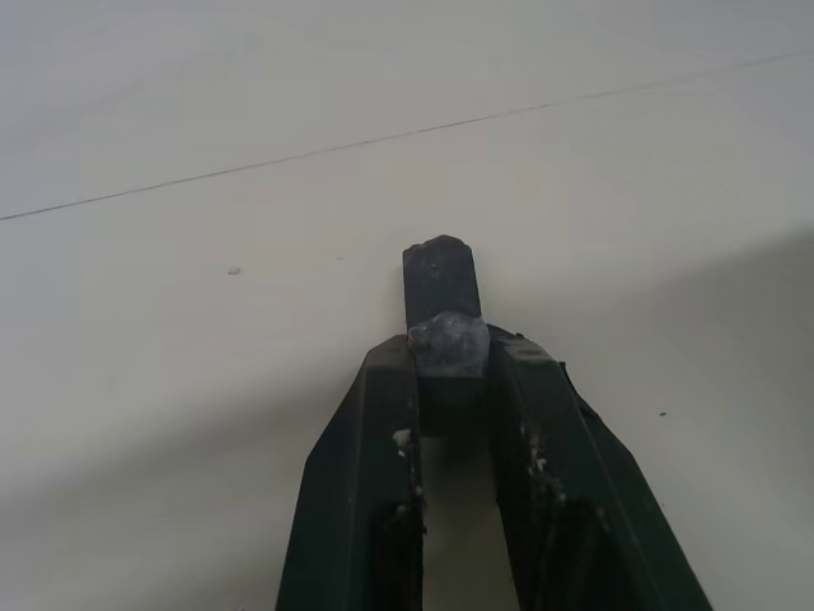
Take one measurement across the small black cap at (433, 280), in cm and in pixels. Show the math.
Physical size: about 1.4 cm
Edges: (405, 285), (475, 274)
Size in the image = sqrt((475 - 405)^2 + (285 - 274)^2) = 71 px
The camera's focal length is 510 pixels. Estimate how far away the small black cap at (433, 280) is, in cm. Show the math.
Depth = focal length * physical size / size in the image = 510 * 1.4 / 71 = 10.1 cm
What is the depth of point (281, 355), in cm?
10.9
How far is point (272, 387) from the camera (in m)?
0.10
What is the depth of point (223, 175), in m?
0.15
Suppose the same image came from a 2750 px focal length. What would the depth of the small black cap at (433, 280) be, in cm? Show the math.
Depth = focal length * physical size / size in the image = 2750 * 1.4 / 71 = 54.2 cm
